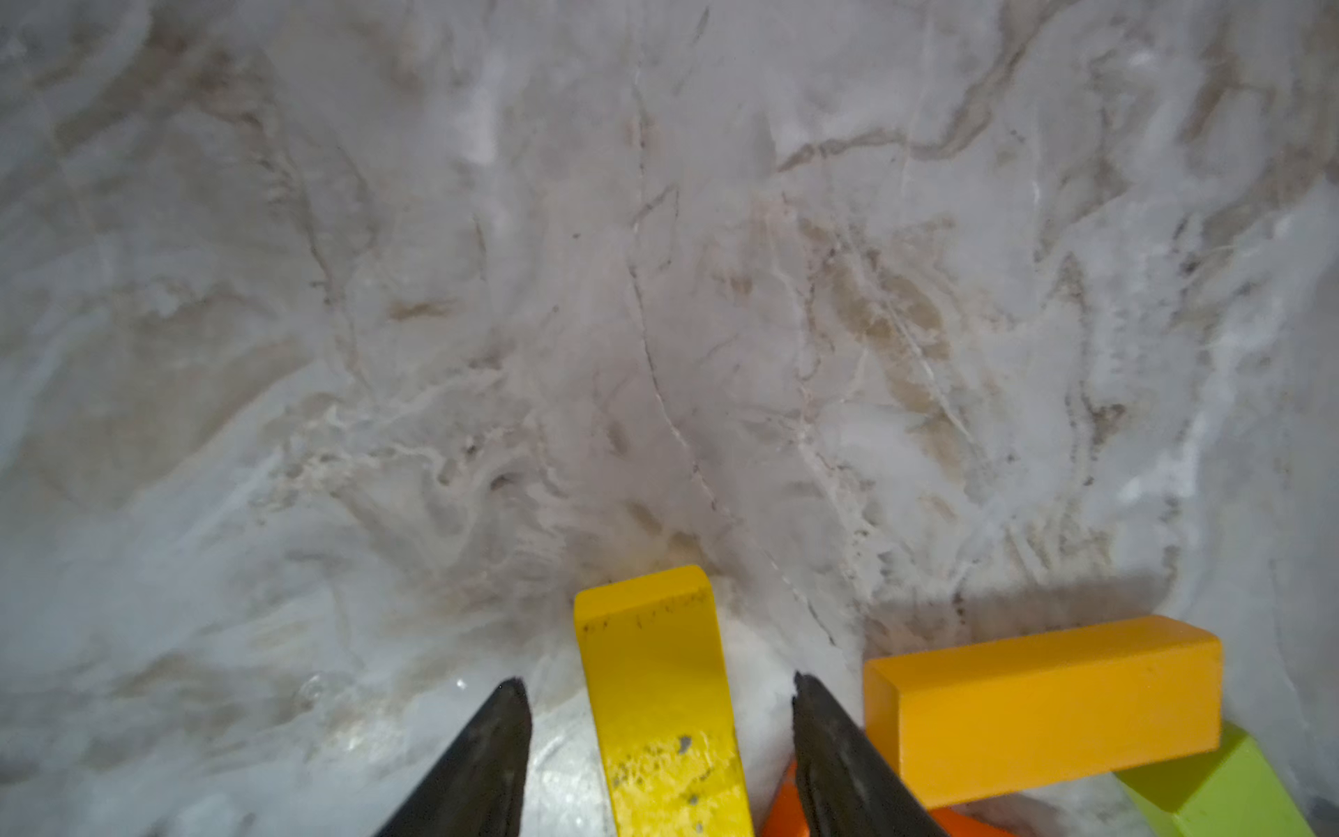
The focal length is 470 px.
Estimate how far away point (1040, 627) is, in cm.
13.1
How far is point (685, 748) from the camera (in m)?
0.102
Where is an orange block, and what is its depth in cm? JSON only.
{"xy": [1042, 709], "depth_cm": 11.6}
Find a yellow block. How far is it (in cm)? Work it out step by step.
Position in the image: (653, 638)
Endpoints: (595, 725), (730, 699)
Apparent size = √((730 - 595)² + (725 - 699)²) = 137 px
Physical size ≈ 3.0 cm
Distance = focal length · physical size / apparent size = 470 · 3.0 / 137 = 10.3 cm
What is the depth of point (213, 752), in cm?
10.2
